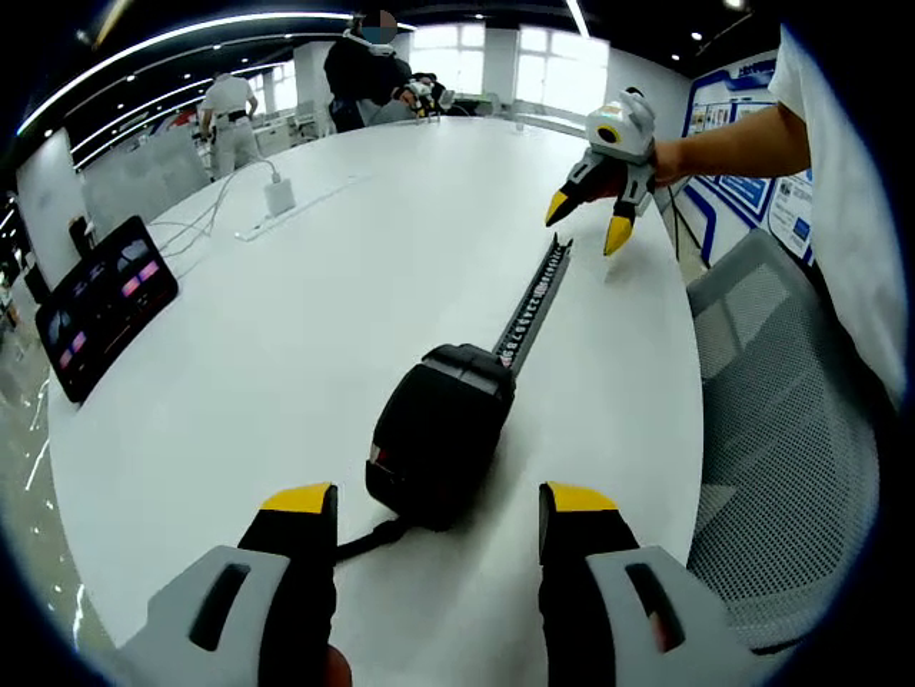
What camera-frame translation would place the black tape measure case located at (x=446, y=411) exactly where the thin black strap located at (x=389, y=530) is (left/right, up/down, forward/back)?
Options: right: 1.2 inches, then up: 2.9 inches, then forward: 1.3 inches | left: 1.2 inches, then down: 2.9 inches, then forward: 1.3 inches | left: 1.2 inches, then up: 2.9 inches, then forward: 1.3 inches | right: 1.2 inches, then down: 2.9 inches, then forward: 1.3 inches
left: 1.2 inches, then down: 2.9 inches, then forward: 1.3 inches
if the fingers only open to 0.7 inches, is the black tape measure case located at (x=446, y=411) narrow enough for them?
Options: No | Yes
No
